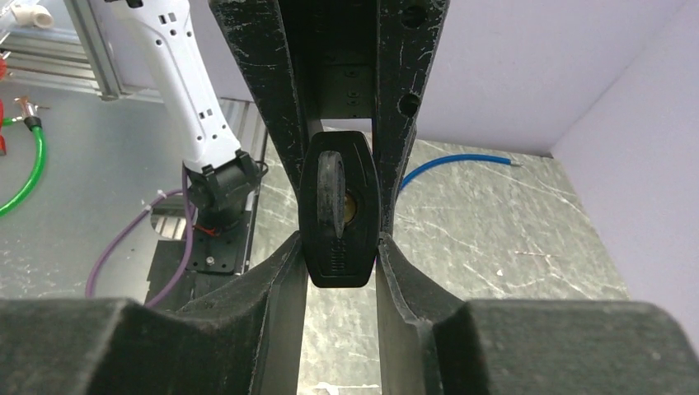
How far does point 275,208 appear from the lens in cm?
61.7

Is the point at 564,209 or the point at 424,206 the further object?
the point at 564,209

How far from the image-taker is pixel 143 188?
577 millimetres

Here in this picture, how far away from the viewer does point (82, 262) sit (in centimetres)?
48.8

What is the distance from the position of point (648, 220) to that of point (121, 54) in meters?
1.02

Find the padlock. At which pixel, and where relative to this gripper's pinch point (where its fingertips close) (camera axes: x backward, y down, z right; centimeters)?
[337, 255], offset (2.1, 0.3, -0.1)

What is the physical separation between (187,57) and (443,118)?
57.2cm

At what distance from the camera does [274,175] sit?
25.94 inches

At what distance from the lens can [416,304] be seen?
2.99 inches

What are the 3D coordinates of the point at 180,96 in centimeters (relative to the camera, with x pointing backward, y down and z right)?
(-39.9, -11.1, -19.7)

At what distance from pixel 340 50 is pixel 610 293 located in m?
0.76

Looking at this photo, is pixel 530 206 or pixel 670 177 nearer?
pixel 670 177

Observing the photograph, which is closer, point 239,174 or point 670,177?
point 239,174

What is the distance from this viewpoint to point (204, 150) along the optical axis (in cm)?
43.3

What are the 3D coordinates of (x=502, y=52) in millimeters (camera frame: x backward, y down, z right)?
(-690, -280, 284)

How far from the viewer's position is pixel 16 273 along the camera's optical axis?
0.46m

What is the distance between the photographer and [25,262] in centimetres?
47.2

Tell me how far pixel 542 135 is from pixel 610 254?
0.32 meters
